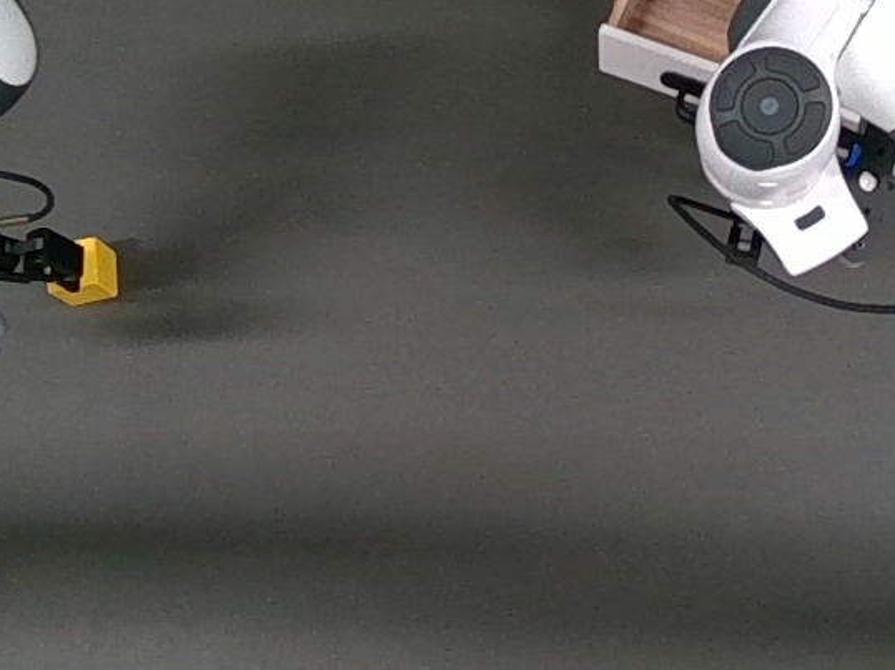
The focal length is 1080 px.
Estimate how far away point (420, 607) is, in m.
0.981
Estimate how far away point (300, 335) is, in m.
1.070
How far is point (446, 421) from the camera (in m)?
1.035
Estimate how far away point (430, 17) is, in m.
1.189
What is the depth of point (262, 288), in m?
1.087
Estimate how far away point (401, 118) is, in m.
1.149
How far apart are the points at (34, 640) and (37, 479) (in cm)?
14.2
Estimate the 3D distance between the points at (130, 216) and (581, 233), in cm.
46.4
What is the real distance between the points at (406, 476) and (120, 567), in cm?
27.2
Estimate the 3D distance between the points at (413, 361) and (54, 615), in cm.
39.2
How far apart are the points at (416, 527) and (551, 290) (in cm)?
25.8
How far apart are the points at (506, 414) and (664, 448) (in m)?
0.152
